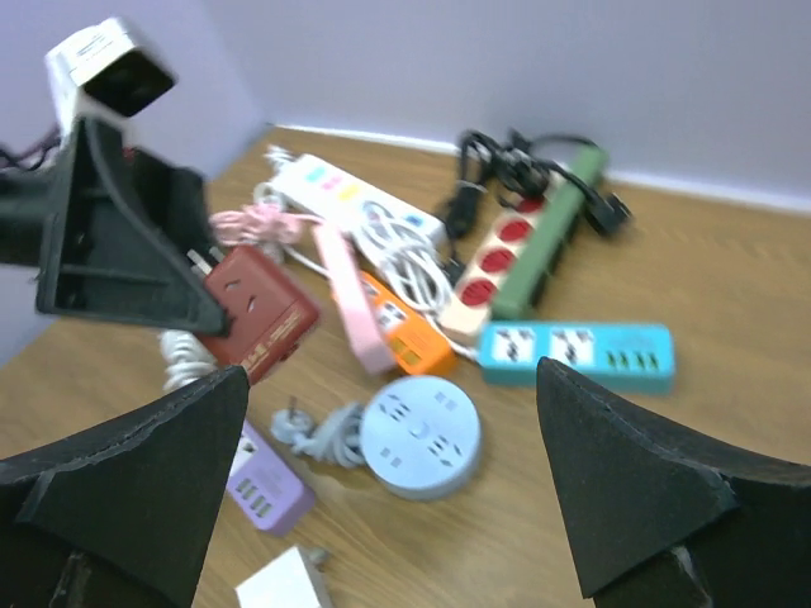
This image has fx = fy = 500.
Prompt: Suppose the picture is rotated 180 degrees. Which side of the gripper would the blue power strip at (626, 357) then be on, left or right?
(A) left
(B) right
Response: (A) left

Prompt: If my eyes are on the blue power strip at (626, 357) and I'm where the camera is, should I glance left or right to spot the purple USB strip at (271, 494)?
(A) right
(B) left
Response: (B) left

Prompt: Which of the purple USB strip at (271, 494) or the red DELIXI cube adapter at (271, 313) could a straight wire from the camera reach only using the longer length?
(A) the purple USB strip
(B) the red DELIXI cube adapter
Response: (A) the purple USB strip

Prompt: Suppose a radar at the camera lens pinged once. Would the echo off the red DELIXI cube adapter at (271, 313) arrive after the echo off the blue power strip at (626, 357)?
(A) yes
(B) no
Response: (B) no

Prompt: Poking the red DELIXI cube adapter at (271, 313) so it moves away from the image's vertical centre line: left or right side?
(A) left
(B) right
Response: (B) right

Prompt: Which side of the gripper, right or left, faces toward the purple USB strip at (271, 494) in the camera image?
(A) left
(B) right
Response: (A) left

